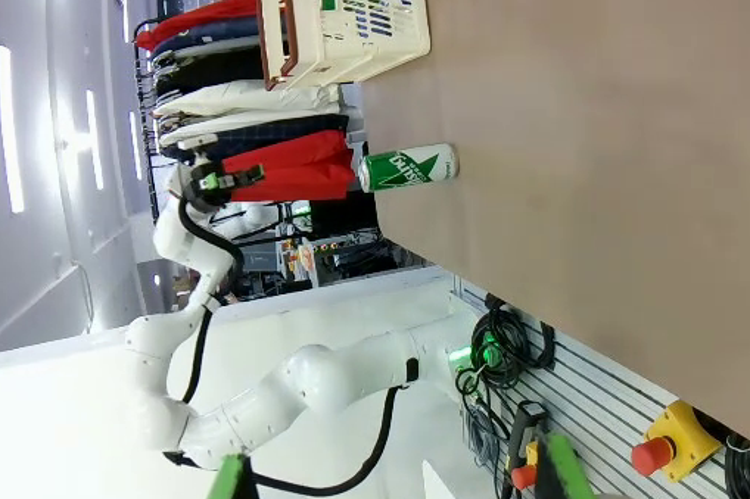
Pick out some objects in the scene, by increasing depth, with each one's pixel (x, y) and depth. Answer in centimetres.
1. green and white can: [422, 164]; 70.5 cm
2. white garment: [242, 94]; 180.9 cm
3. white garment: [221, 46]; 183.2 cm
4. white garment: [245, 118]; 186.9 cm
5. black garment: [224, 66]; 187.6 cm
6. black garment: [236, 142]; 198.1 cm
7. red garment: [319, 165]; 200.3 cm

